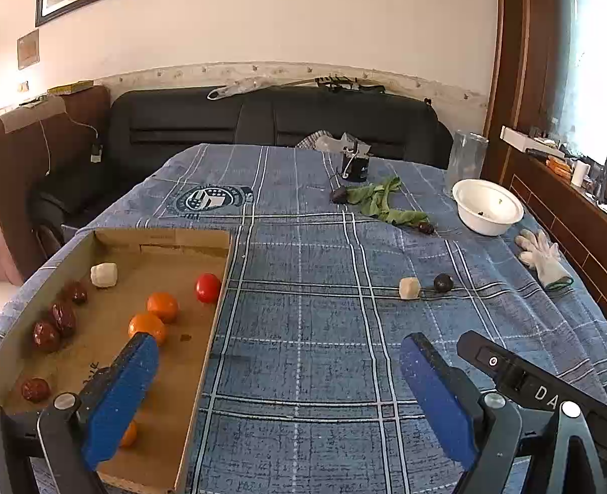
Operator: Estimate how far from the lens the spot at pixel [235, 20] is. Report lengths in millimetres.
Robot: 1308 mm
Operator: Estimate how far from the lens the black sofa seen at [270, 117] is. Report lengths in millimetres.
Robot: 1358 mm
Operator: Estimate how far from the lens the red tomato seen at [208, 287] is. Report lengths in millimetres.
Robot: 303 mm
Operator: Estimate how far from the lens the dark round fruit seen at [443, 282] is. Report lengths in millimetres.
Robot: 364 mm
